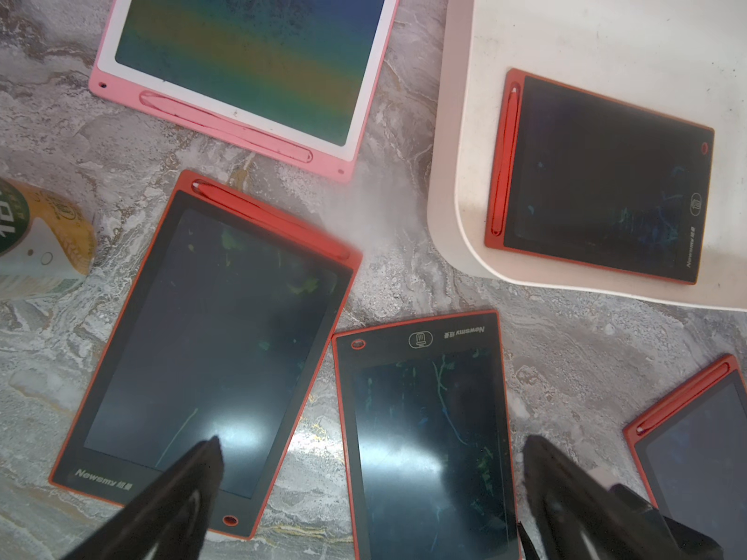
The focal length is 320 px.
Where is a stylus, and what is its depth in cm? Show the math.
Location: (514, 103)
Opposite edges: (496, 235), (516, 83)
Apparent size = √((516 − 496)² + (235 − 83)²) = 153 px
Physical size ≈ 12.2 cm
Depth = focal length × physical size ÷ apparent size = 320 × 12.2 ÷ 153 = 25.5 cm
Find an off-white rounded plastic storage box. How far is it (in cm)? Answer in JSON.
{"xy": [722, 63], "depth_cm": 31.3}
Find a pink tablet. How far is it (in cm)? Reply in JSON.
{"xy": [262, 73], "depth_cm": 23.5}
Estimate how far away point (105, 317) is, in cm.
22.3
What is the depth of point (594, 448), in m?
0.294
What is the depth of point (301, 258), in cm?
24.3
